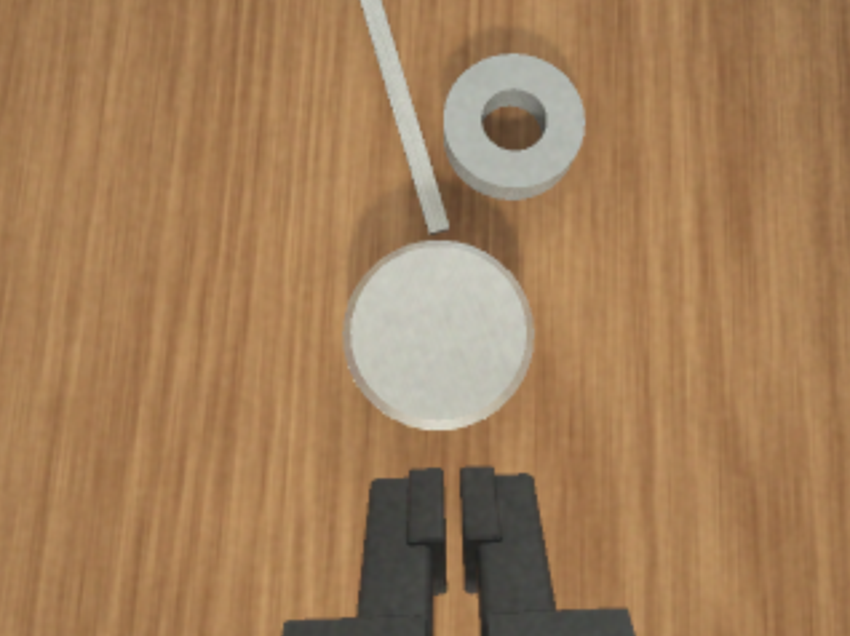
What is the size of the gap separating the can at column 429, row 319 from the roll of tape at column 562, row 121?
3.5 cm

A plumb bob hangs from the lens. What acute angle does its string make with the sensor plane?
81 deg

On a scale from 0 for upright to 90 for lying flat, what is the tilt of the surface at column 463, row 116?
90 deg

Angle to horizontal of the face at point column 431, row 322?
0 deg

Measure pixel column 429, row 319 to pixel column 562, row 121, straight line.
12.0 cm

